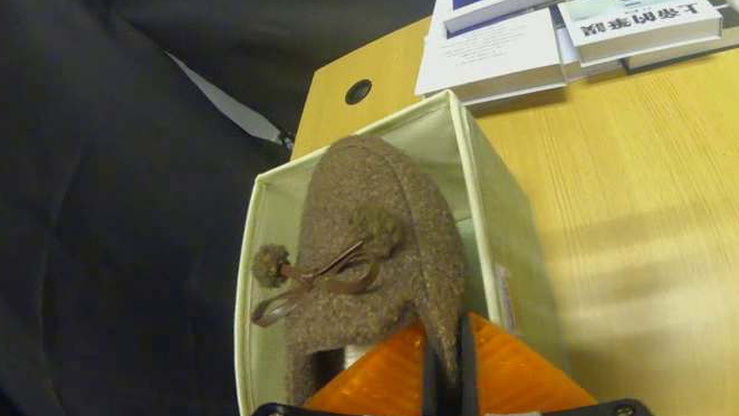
Point (185,237) vs the desk at (728,209): is the first one nearer the camera? Return a boolean. False
Estimate the distance that separates the brown shoe at (371,254) and the desk at (728,209). (Unit: centimeters) 28.7 cm.
Determine the distance from point (683,277) to point (575,349). (Unit: centimeters) 11.1 cm.
How much distance separates the camera from the brown shoe at (371,254)? (Unit: centimeters) 14.5 cm.
I'm trying to figure out if point (575,349) or point (683,298) is closer to the camera. Which? Point (683,298).
Find how much deeper point (670,139) is than point (683,277) in this image. (Unit: centimeters) 4.0 cm.
